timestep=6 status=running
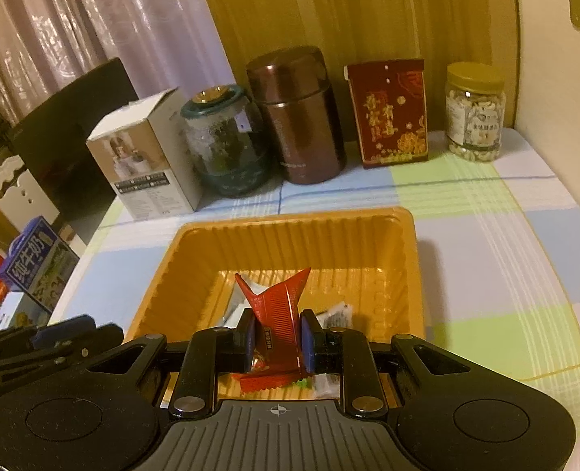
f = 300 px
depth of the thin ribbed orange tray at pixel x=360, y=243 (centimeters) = 31.5
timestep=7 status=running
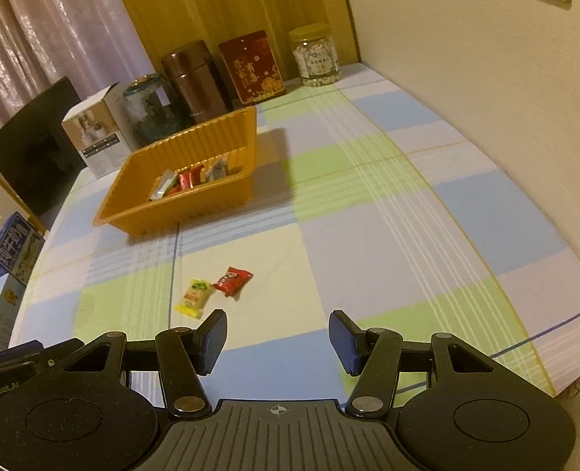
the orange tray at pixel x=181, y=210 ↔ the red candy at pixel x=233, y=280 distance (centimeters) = 15.5
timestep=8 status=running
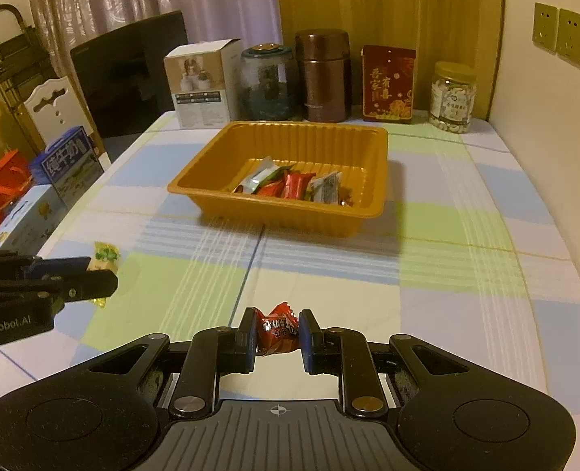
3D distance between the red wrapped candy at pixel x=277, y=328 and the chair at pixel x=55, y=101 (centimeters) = 161.5
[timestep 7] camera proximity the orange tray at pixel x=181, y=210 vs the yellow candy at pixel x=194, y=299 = yellow candy
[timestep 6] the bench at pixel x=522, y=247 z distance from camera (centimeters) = 28.8
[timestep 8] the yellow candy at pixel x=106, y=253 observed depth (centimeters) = 18.9
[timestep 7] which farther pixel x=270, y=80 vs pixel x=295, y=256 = pixel x=270, y=80
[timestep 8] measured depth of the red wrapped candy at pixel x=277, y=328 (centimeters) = 12.9
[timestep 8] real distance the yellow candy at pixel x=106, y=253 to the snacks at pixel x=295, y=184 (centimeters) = 24.6
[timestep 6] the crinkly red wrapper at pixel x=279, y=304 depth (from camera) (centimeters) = 13.7
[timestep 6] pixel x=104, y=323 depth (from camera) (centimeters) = 36.2
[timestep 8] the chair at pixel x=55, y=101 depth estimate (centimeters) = 104.4
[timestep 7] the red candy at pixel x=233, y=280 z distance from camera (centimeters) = 32.2
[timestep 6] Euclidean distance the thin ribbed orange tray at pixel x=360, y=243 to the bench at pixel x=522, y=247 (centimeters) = 20.9
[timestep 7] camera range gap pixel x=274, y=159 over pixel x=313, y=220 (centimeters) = 11.3
